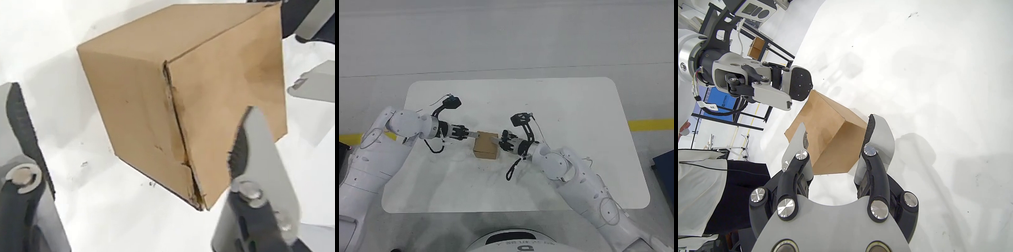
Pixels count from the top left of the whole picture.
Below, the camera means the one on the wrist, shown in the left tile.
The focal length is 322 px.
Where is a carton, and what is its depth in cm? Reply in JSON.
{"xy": [184, 86], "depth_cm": 13.8}
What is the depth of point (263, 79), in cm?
17.0
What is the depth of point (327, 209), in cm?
248.3
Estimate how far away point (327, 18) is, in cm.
19.6
